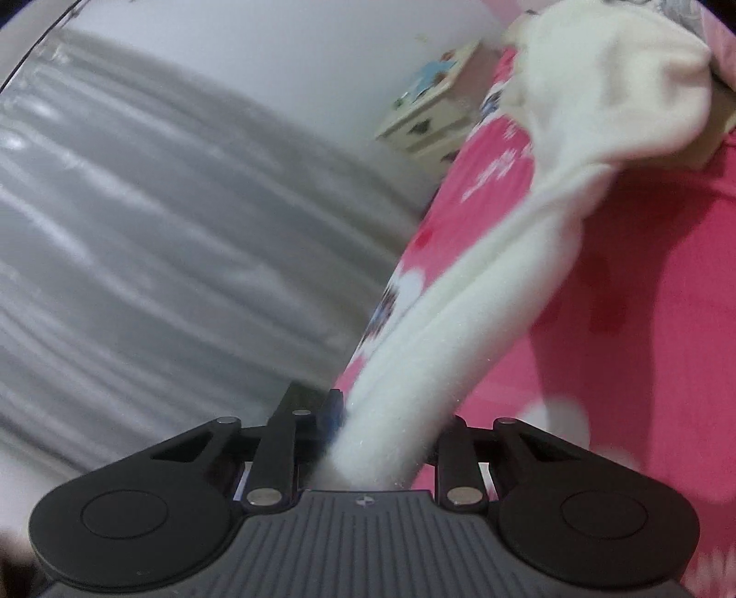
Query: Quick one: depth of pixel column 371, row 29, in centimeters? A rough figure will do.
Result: Around 113 cm.
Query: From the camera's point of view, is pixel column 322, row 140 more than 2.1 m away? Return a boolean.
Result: false
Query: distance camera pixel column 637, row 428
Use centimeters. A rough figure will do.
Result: The depth is 21 cm.
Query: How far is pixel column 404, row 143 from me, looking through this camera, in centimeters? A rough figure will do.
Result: Roughly 138 cm from the viewpoint.
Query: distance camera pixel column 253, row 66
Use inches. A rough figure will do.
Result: I'd estimate 47 in.
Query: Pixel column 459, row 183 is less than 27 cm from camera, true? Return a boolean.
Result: false
